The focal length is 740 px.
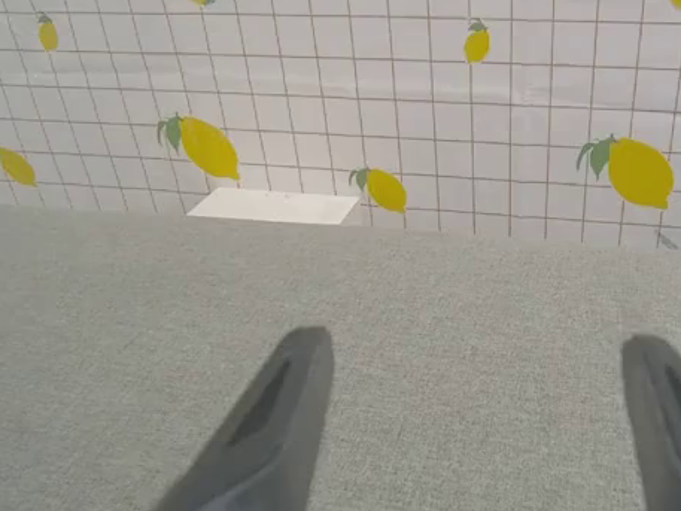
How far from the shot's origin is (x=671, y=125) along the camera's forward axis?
832 millimetres

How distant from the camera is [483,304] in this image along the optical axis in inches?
14.59

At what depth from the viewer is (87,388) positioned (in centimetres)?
34.3

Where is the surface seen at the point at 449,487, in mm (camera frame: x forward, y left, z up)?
(262, -40, -85)

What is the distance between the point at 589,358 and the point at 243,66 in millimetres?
768

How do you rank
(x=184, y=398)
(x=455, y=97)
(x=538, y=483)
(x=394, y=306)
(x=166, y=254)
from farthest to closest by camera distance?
(x=455, y=97), (x=166, y=254), (x=394, y=306), (x=184, y=398), (x=538, y=483)

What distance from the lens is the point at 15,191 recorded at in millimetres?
1199

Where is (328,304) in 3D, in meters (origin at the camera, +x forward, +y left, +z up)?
(0.385, 0.004, -0.026)

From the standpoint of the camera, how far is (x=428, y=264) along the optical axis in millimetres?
417

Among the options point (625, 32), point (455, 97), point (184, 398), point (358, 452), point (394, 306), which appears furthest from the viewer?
point (455, 97)

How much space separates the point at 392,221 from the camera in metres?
1.010

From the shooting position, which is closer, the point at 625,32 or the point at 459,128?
the point at 625,32

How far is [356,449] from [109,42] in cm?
89.3

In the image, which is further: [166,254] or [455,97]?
[455,97]

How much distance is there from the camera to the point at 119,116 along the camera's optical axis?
43.47 inches

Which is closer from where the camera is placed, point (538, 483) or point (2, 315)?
point (538, 483)

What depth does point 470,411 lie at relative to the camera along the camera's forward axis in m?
0.296

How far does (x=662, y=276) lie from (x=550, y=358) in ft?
0.346

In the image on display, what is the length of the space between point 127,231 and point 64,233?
1.73 inches

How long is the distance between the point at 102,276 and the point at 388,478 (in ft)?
0.779

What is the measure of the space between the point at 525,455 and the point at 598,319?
0.342ft

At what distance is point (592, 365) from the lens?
0.314m

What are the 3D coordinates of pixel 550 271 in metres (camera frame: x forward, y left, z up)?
(0.395, -0.117, -0.009)
